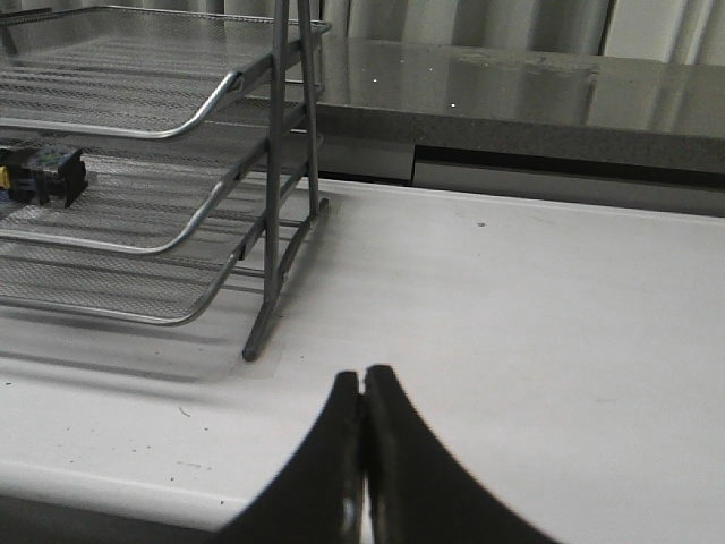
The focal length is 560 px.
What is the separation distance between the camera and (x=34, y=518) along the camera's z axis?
308mm

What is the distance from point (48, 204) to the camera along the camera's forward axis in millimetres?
365

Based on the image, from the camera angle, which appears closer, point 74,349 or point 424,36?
point 74,349

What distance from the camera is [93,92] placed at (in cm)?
38.8

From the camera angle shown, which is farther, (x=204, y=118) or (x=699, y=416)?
(x=699, y=416)

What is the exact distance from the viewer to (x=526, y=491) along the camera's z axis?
309mm

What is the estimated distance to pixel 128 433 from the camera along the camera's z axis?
1.084ft

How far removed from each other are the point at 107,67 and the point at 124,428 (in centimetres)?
29.4

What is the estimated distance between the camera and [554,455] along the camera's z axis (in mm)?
332

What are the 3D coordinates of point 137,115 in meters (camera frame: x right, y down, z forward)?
(-0.134, -0.087, 0.339)

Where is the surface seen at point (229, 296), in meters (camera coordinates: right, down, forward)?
(-0.107, 0.031, 0.460)

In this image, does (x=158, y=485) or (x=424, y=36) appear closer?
(x=158, y=485)

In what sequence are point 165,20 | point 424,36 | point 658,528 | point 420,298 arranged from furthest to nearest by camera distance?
1. point 424,36
2. point 165,20
3. point 420,298
4. point 658,528

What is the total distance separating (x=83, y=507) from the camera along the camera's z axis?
0.986 feet

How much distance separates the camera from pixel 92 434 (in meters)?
0.328

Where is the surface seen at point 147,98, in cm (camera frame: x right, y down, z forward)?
(-13.9, -10.6, 36.9)

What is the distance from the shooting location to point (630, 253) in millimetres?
565

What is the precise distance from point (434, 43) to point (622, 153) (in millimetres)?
620

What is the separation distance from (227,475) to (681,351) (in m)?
0.341

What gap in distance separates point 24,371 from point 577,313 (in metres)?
0.414

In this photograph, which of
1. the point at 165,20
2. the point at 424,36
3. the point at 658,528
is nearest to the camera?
the point at 658,528

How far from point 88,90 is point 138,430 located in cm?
23.5

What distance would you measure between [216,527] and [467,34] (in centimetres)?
108.1
